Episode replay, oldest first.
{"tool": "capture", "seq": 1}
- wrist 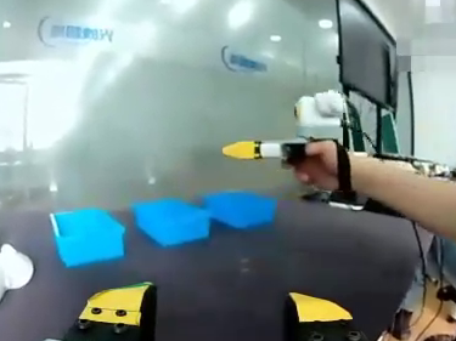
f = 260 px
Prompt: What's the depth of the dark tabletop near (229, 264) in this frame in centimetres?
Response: 40.5 centimetres.

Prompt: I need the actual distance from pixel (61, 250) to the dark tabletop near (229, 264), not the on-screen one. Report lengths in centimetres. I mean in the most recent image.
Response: 27.5 centimetres.

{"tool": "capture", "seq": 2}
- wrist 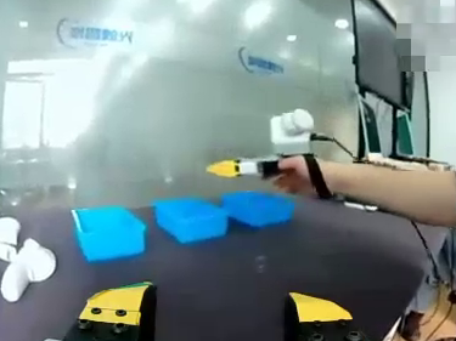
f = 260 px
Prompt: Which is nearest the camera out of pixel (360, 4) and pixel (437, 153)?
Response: Pixel (360, 4).

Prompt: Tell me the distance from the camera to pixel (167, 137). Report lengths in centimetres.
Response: 79.6 centimetres.

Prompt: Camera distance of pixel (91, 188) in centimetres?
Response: 67.6 centimetres.

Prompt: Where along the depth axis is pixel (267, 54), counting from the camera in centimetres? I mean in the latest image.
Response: 99.5 centimetres.

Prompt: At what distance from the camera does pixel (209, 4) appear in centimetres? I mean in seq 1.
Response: 83.7 centimetres.

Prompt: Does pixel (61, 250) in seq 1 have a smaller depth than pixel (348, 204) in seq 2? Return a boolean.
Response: True

